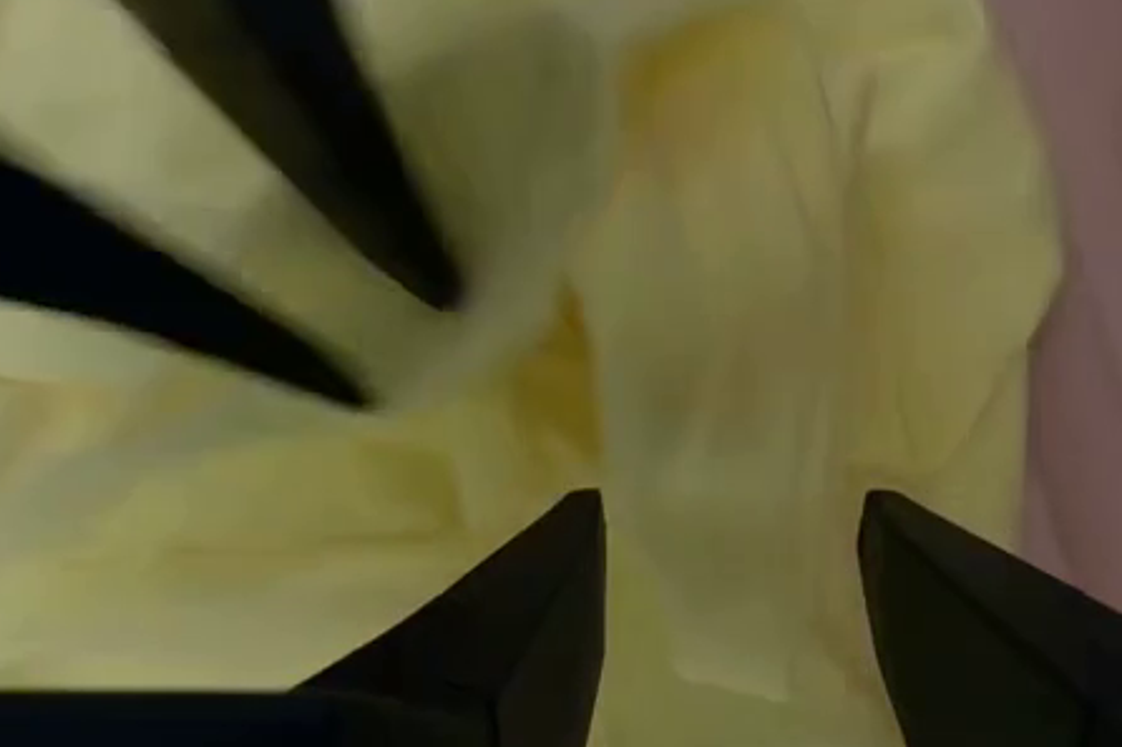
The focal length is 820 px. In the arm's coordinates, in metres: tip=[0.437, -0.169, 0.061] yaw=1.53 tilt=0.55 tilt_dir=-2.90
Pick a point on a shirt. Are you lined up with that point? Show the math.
Shirt: at (723, 459)
Going straight down, the gripper lands at: (746, 526)
Error right in the image ~ -0.004 m
Error up in the image ~ 0.013 m
Image right, in the arm's axes = (cos(yaw), sin(yaw)) = (cos(1.53), sin(1.53)) = (0.041, 0.999)
Image up, in the arm's axes = (-sin(yaw), cos(yaw)) = (-0.999, 0.041)
Move = error right * image right + error up * image up = -0.004 * (0.041, 0.999) + 0.013 * (-0.999, 0.041) = (-0.013, -0.003) m
New position = tip + move = (0.437, -0.169) + (-0.013, -0.003) = (0.424, -0.172) m
Length of the move = sqrt((-0.013)**2 + (-0.003)**2) = 0.013 m
Lined up (within 0.02 m)? 0.013 < 0.02, so yes
